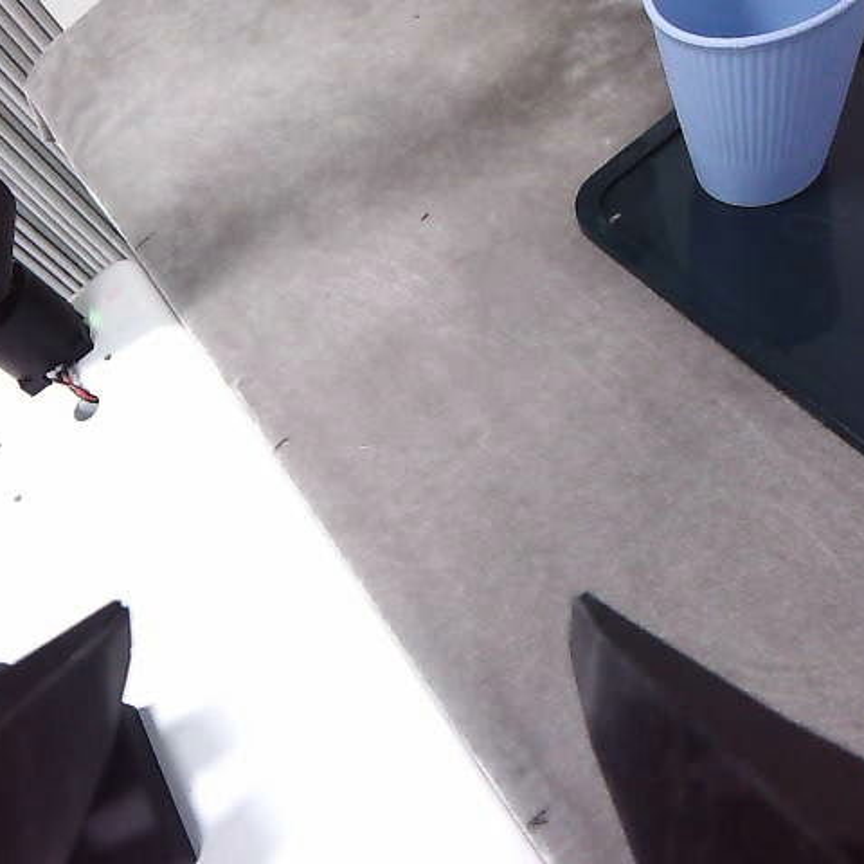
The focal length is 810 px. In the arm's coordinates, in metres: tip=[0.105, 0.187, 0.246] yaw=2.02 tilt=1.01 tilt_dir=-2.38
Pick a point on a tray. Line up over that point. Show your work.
Tray: pixel (783, 288)
Where the gripper would land: (622, 818)
Offset right in the picture ≈ 0.105 m
Offset up in the picture ≈ 0.205 m
Picture right, in the arm's axes = (cos(yaw), sin(yaw)) = (cos(2.02), sin(2.02)) = (-0.434, 0.901)
Picture up, in the arm's axes = (-sin(yaw), cos(yaw)) = (-0.901, -0.434)
Move = offset right · picture right + offset up · picture up = 0.105 · (-0.434, 0.901) + 0.205 · (-0.901, -0.434) = (-0.230, 0.006) m
Goal = tip + move = (0.105, 0.187) + (-0.230, 0.006) = (-0.125, 0.193) m
Distance to move = √((-0.230)² + 0.006²) = 0.230 m
Lined up already (within 0.02 m)? 0.230 ≥ 0.02, so no
